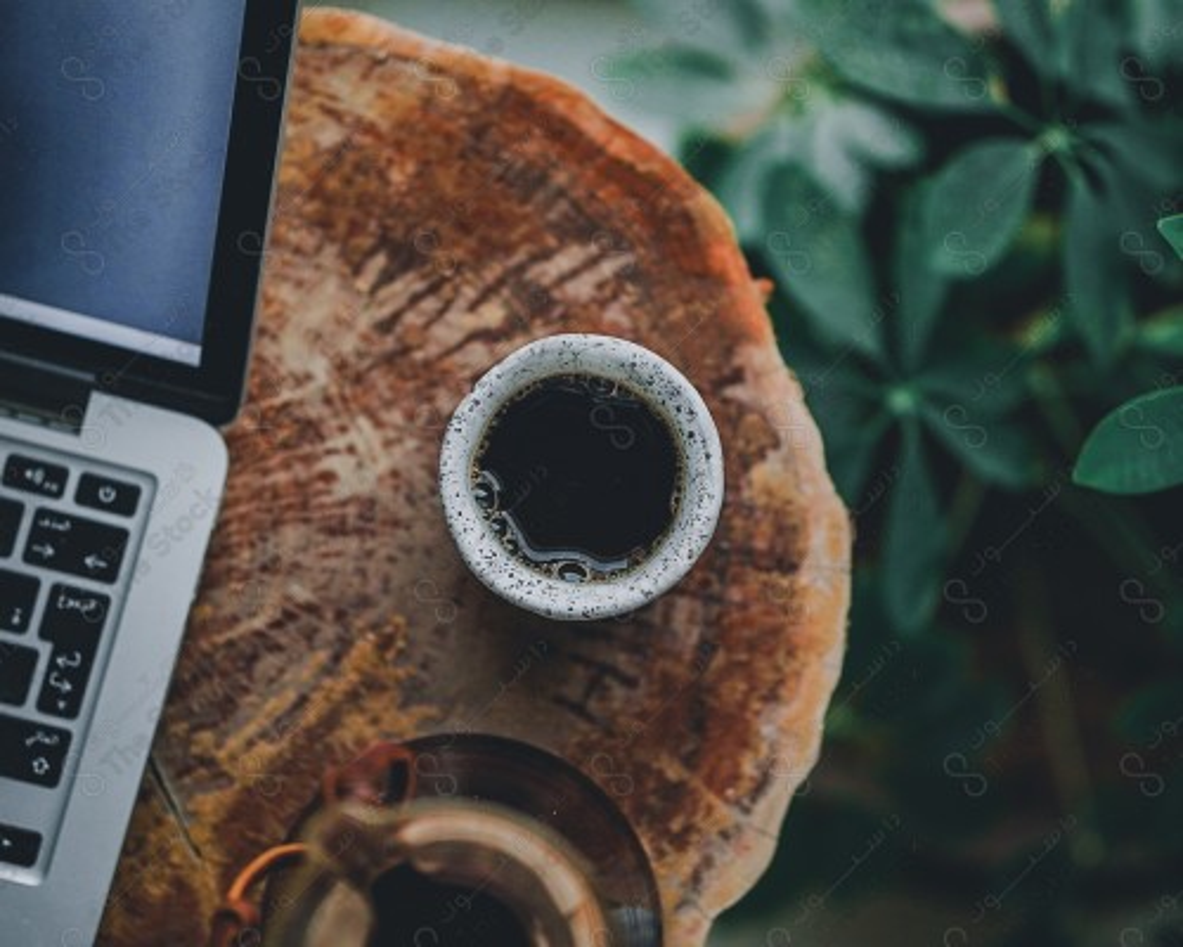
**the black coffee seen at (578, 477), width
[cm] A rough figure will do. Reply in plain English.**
The black coffee seen at (578, 477) has a width of 5 cm.

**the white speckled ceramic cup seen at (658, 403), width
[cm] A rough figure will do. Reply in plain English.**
The white speckled ceramic cup seen at (658, 403) has a width of 7 cm.

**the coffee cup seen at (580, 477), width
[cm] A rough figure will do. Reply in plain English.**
The coffee cup seen at (580, 477) has a width of 7 cm.

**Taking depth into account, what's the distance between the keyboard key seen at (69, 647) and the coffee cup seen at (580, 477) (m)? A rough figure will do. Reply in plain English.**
The estimated distance from the coffee cup seen at (580, 477) to the keyboard key seen at (69, 647) is 0.14 m.

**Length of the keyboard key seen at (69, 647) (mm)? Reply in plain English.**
At its longest, the keyboard key seen at (69, 647) measures roughly 33 mm.

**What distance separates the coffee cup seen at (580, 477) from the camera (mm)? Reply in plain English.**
From the lens, the coffee cup seen at (580, 477) is about 554 mm away.

